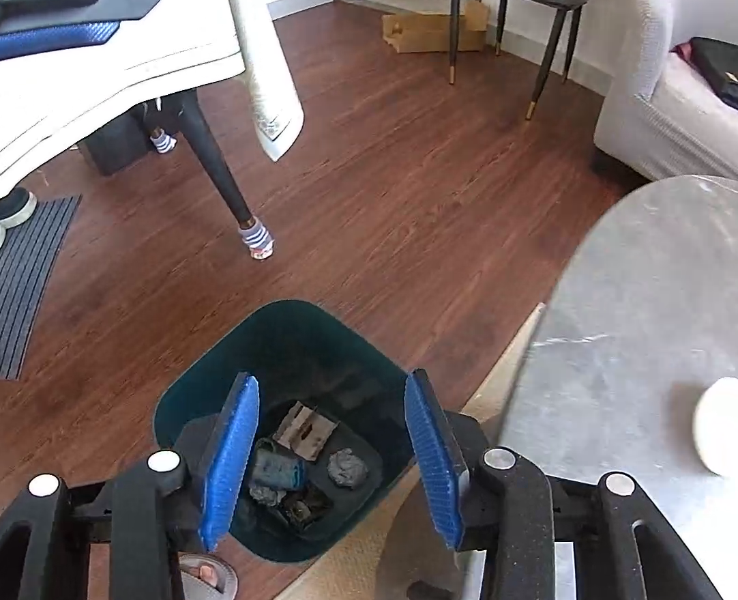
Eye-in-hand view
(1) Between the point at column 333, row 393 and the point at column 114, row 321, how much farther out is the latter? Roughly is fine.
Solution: 12 cm
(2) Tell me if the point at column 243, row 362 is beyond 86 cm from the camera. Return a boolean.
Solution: false
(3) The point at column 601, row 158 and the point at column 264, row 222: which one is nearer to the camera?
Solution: the point at column 264, row 222
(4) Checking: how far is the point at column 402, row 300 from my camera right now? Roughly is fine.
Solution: 79 cm
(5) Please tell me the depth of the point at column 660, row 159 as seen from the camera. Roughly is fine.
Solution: 79 cm
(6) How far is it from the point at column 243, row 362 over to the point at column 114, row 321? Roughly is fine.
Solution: 46 cm
